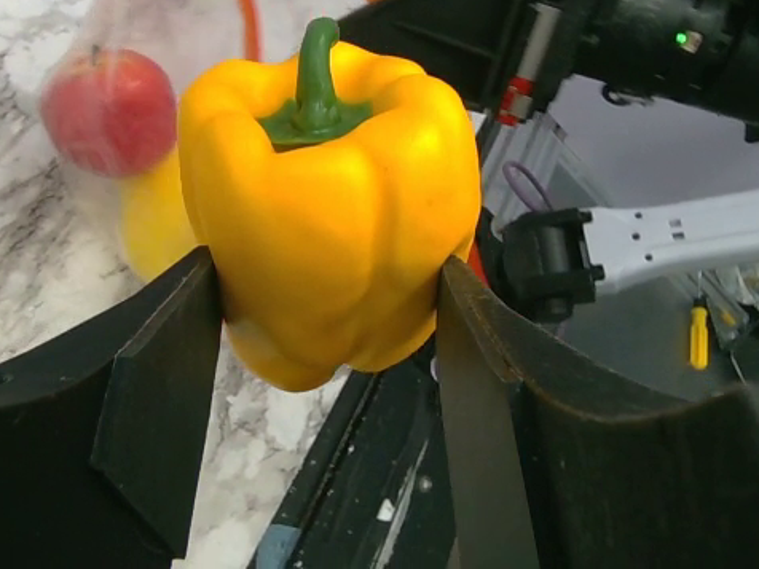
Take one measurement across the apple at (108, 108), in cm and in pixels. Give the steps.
Physical size: about 7.2 cm
Opposite edges: (108, 51), (108, 176)
Size in the image = 176 - 51 = 125 px
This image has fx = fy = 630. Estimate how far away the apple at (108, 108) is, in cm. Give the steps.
Distance from the camera = focal length * physical size / size in the image = 630 * 7.2 / 125 = 36.3 cm
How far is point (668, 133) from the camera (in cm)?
74.8
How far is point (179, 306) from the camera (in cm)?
10.9
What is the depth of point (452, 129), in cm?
13.2
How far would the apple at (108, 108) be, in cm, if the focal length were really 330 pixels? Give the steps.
Distance from the camera = focal length * physical size / size in the image = 330 * 7.2 / 125 = 19.0 cm
